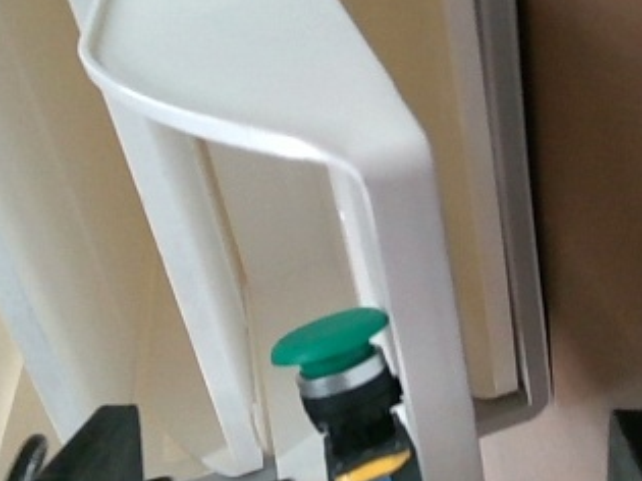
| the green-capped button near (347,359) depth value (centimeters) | 24.9 |
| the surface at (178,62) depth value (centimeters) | 18.4 |
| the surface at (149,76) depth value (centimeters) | 17.8 |
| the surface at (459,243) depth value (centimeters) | 37.8 |
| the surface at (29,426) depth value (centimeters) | 48.6 |
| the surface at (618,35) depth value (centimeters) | 22.4 |
